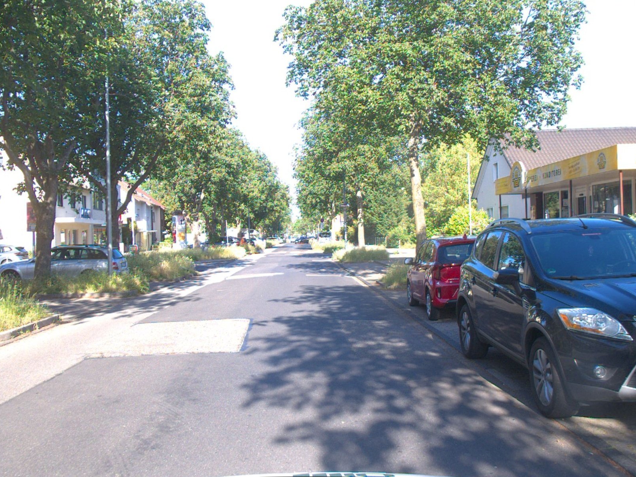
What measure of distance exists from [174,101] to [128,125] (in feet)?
13.0

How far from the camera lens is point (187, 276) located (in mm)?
27314

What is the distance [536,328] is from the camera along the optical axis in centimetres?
590

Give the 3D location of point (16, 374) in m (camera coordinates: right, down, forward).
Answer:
(-3.62, 1.55, 7.66)

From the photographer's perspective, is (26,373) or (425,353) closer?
(26,373)

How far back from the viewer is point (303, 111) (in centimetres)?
3710

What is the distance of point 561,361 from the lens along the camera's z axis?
5392mm

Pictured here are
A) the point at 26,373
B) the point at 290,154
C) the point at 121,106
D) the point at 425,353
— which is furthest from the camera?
the point at 290,154

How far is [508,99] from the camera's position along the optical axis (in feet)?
60.1

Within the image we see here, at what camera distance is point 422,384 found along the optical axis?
265 inches

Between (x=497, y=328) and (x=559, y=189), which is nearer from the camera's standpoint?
(x=497, y=328)

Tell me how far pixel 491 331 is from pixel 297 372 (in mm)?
2265

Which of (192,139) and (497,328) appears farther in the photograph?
(192,139)

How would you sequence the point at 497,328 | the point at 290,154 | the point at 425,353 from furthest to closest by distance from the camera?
the point at 290,154 → the point at 425,353 → the point at 497,328

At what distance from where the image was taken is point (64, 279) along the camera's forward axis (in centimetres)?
1948

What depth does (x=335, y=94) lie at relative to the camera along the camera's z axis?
18.1 metres

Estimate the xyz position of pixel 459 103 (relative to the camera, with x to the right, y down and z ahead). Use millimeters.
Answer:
(4000, -3647, 18216)

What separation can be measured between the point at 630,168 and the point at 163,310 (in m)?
14.0

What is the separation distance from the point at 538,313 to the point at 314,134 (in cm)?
3267

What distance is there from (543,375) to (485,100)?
14.2 m

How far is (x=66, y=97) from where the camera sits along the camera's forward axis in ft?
59.1

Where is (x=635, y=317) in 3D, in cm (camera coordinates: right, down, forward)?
(244, 58, 497)

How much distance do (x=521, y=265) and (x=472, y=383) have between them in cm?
130
